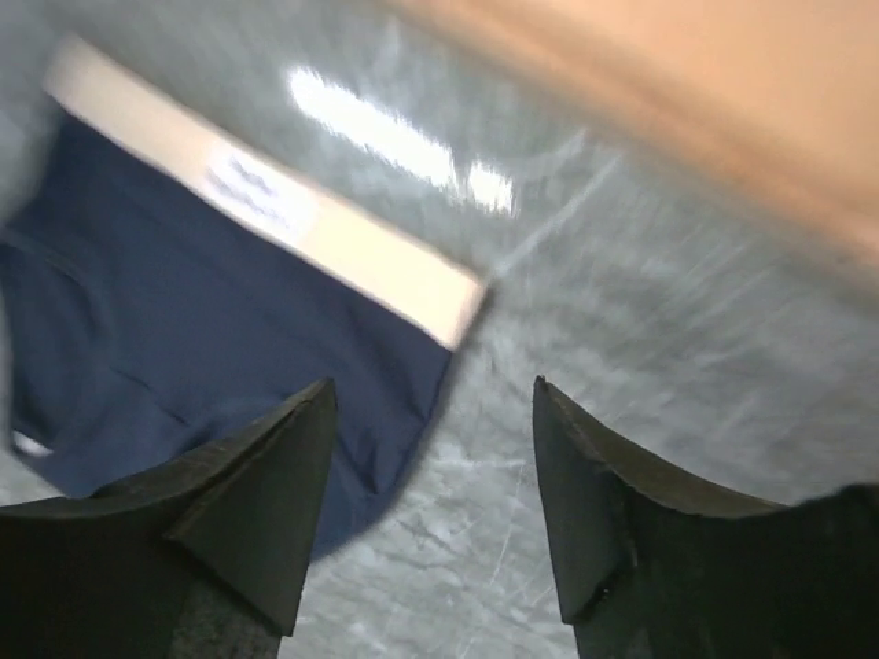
Please report the distance between the fingertips and the underwear located at (205, 316).
7.9 inches

